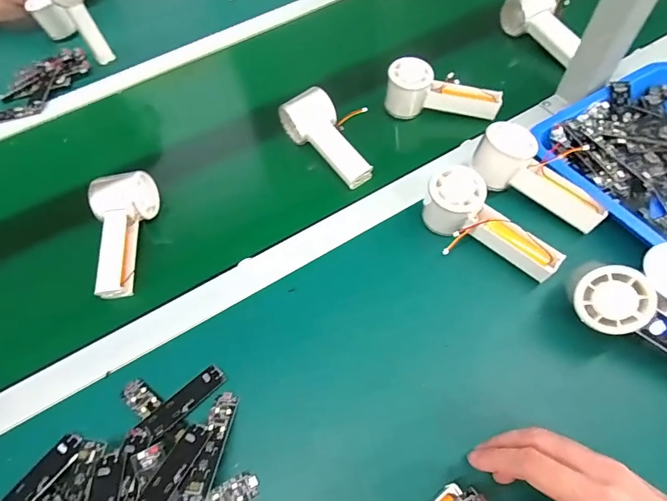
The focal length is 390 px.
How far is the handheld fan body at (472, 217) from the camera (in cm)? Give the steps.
Endpoints: (431, 177), (542, 283)
Real size ≈ 16.2 cm
Size in pixels = sqrt((542 - 431)^2 + (283 - 177)^2) = 153 px
Distance from the camera = focal length * real size / size in pixels = 390 * 16.2 / 153 = 41.3 cm
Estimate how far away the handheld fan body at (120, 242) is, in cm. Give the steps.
Endpoints: (121, 173), (130, 296)
Real size ≈ 14.5 cm
Size in pixels = sqrt((130 - 121)^2 + (296 - 173)^2) = 123 px
Distance from the camera = focal length * real size / size in pixels = 390 * 14.5 / 123 = 46.0 cm
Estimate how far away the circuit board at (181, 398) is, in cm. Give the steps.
Endpoints: (147, 433), (222, 370)
Real size ≈ 9.0 cm
Size in pixels = sqrt((222 - 147)^2 + (433 - 370)^2) = 98 px
Distance from the camera = focal length * real size / size in pixels = 390 * 9.0 / 98 = 35.8 cm
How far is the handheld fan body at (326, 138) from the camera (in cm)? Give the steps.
Endpoints: (297, 95), (354, 189)
Real size ≈ 14.2 cm
Size in pixels = sqrt((354 - 297)^2 + (189 - 95)^2) = 110 px
Distance from the camera = focal length * real size / size in pixels = 390 * 14.2 / 110 = 50.3 cm
